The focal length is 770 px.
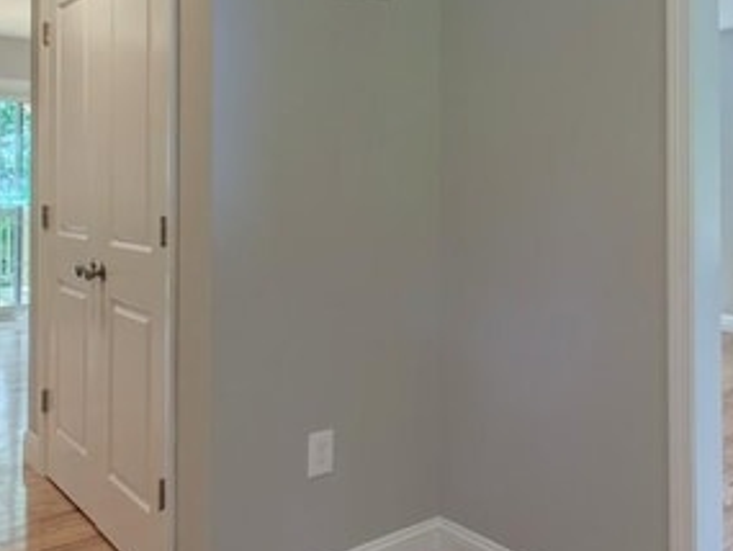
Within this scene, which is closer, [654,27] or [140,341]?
[654,27]

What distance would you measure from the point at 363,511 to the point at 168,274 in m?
0.90

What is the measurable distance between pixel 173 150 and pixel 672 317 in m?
1.42

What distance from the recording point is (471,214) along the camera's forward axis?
2.40 meters

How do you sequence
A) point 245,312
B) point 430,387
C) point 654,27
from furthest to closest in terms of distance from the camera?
point 430,387, point 245,312, point 654,27

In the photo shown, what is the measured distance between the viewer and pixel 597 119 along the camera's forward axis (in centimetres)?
194

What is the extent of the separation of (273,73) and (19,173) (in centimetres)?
589

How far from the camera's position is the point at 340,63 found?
226 cm

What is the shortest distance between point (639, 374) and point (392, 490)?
36.9 inches

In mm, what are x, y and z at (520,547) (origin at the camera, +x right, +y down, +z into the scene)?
(459, 774, 2310)

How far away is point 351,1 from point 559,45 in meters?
0.64

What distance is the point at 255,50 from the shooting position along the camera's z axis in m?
2.10

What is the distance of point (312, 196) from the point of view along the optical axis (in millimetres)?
2253

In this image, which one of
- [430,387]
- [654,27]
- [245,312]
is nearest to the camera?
[654,27]

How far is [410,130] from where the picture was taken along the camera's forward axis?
243 cm

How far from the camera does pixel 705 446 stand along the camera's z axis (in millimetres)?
1780

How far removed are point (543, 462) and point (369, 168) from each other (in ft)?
3.25

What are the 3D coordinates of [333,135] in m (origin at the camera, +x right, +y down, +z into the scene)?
(-0.09, -0.41, 2.27)

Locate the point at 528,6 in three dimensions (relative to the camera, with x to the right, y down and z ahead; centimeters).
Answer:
(47, -78, 211)

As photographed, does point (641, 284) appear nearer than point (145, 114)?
Yes

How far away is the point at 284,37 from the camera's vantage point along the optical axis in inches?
84.6

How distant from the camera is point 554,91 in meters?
2.06

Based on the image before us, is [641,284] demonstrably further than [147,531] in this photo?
No
